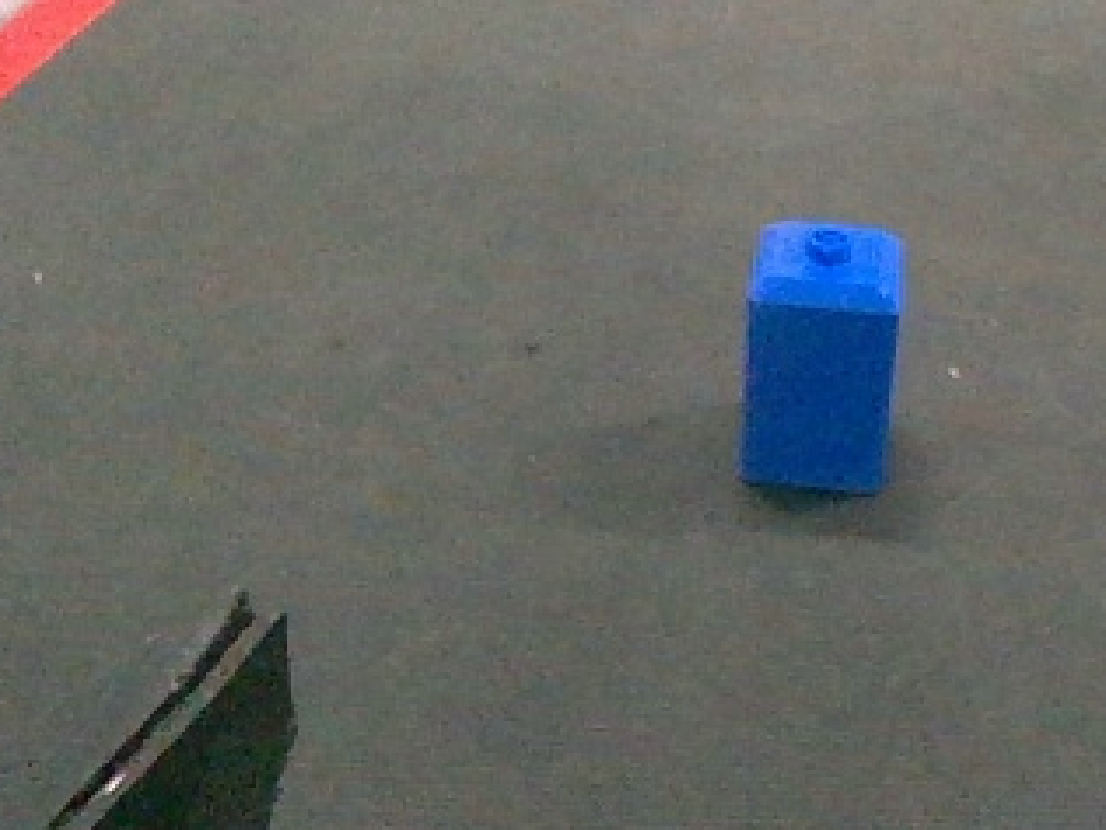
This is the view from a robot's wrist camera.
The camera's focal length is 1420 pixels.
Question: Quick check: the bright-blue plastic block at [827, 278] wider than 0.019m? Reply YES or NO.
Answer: YES

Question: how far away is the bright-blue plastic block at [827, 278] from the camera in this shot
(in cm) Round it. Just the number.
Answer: 42

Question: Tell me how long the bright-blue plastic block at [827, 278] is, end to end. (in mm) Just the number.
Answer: 84

